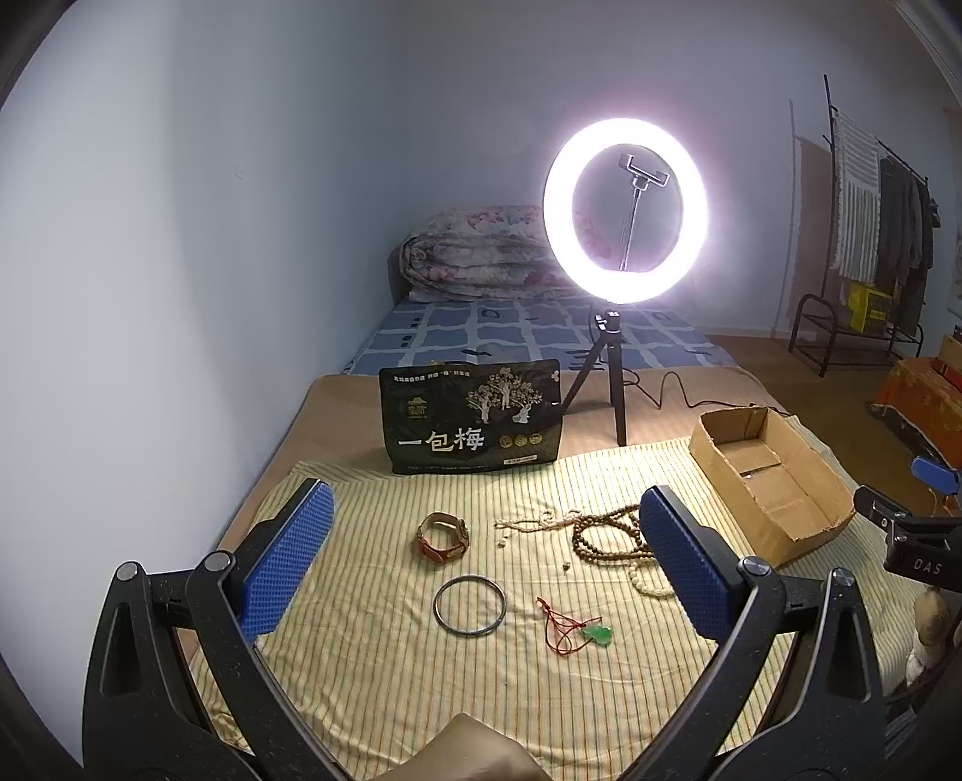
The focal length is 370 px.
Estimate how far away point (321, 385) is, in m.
0.700
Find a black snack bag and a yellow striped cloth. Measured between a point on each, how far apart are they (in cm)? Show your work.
Black snack bag: pixel (472, 418), depth ≈ 48.4 cm
Yellow striped cloth: pixel (373, 661), depth ≈ 25.7 cm
Difference in the image plane ≈ 22.7 cm
Depth difference = 48.4 − 25.7 = 22.7 cm
Total distance = √(difference in the image plane² + depth difference²) = √(22.7² + 22.7²) = 32.1 cm
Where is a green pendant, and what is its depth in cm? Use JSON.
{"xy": [578, 628], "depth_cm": 28.6}
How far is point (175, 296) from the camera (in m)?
0.317
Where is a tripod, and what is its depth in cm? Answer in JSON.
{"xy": [615, 375], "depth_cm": 53.9}
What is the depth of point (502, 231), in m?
1.172
